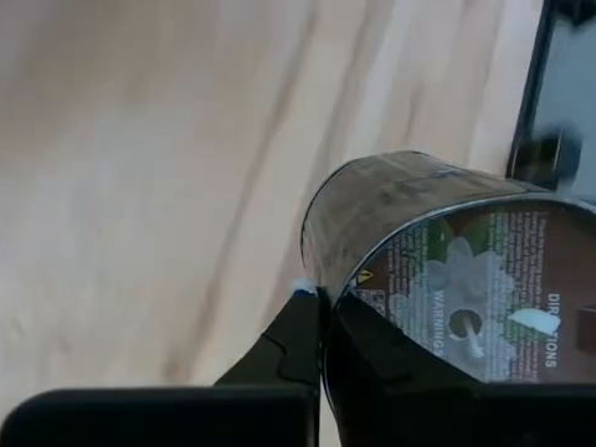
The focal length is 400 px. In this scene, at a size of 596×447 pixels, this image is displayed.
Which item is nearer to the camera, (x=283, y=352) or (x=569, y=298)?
(x=283, y=352)

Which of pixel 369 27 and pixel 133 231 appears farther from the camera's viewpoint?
pixel 369 27

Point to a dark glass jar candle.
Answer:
(460,279)

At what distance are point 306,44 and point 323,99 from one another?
0.169ft

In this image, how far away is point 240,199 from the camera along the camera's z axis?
31.2cm

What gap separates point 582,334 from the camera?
12.2 centimetres

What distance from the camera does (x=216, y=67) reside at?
0.32 m

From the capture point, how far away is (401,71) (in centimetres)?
37.6

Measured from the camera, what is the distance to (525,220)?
12.4 cm

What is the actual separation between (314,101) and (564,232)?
0.25 meters

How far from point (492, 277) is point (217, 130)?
0.24 m

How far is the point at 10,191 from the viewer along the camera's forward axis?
10.32 inches

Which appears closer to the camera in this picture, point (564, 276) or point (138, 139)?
point (564, 276)

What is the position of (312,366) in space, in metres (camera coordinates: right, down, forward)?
(0.002, 0.023, 0.063)

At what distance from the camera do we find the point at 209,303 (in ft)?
0.97

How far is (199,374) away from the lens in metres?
0.29

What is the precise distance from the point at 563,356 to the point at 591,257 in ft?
0.10

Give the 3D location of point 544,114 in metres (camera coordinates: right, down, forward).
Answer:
(0.250, -0.111, 0.422)
